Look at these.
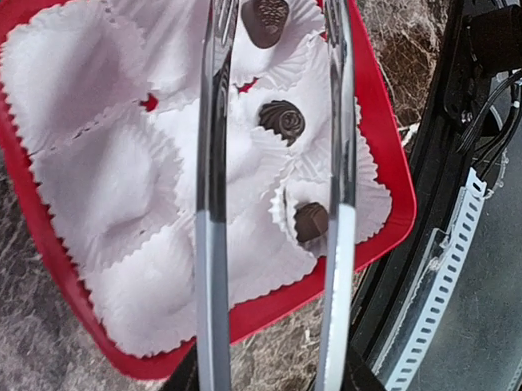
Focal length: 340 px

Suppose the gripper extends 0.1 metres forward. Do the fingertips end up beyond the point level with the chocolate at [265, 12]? no
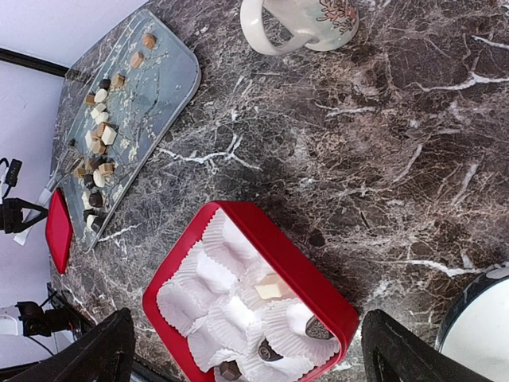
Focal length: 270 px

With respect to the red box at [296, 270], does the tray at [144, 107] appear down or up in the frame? up
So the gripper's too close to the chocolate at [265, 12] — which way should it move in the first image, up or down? down
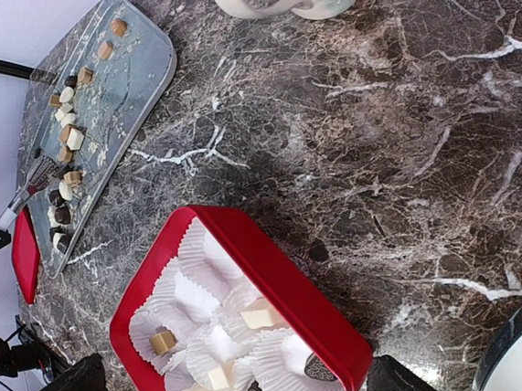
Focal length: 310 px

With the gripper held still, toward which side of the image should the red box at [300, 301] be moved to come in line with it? left
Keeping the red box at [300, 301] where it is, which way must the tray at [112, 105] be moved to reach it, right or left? right
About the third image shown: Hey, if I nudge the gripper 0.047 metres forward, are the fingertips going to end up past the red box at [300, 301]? no
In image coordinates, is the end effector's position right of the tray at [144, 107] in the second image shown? yes
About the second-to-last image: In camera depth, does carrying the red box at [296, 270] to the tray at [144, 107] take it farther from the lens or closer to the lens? farther
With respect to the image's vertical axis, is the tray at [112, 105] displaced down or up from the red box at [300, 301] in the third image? up
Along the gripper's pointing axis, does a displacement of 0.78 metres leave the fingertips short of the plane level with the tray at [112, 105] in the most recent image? no
